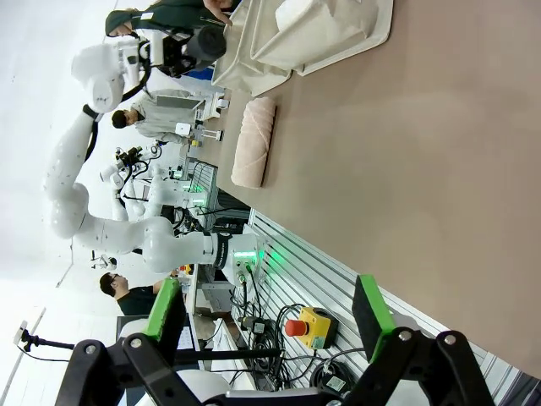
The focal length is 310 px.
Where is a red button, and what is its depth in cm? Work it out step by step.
Position in the image: (296, 327)
Endpoints: (285, 328), (307, 328)
Size in pixels = 307 - 285 = 22 px
Real size ≈ 4.7 cm
Distance from the camera = focal length · real size / size in pixels = 310 · 4.7 / 22 = 66.2 cm
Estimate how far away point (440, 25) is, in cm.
27.9
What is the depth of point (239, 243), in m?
1.051
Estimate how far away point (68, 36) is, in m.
3.768
